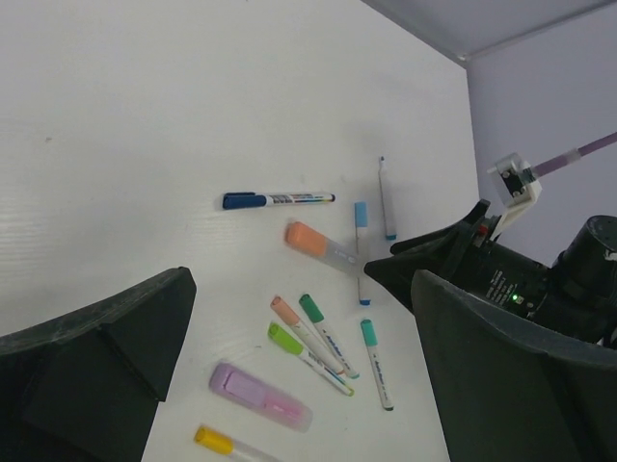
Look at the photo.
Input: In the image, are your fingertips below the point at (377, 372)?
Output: No.
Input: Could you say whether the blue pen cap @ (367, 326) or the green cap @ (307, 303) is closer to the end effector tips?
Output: It would be the green cap.
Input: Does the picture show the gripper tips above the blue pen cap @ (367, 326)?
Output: Yes.
